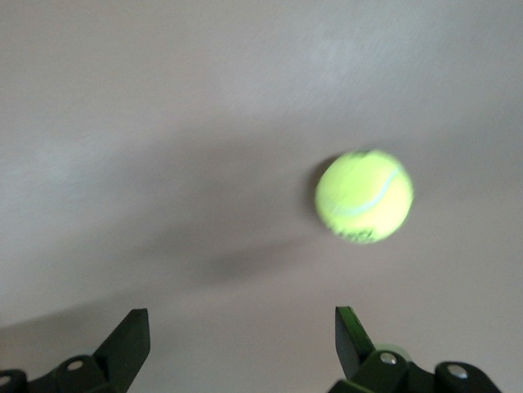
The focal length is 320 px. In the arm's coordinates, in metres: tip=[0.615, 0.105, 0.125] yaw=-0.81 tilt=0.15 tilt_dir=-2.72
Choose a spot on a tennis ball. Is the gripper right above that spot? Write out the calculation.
Tennis ball: pixel (364, 191)
Where the gripper would land: (257, 226)
Gap right in the picture: about 0.079 m
Gap up in the picture: about 0.046 m
Picture right, in the arm's axes = (cos(yaw), sin(yaw)) = (cos(-0.81), sin(-0.81)) = (0.689, -0.724)
Picture up, in the arm's axes = (-sin(yaw), cos(yaw)) = (0.724, 0.689)
Move = gap right * picture right + gap up * picture up = 0.079 * (0.689, -0.724) + 0.046 * (0.724, 0.689) = (0.088, -0.026) m
New position = tip + move = (0.615, 0.105) + (0.088, -0.026) = (0.703, 0.079) m
Distance to move = sqrt(0.088^2 + (-0.026)^2) = 0.092 m
Lined up (within 0.02 m)? 0.092 >= 0.02, so no
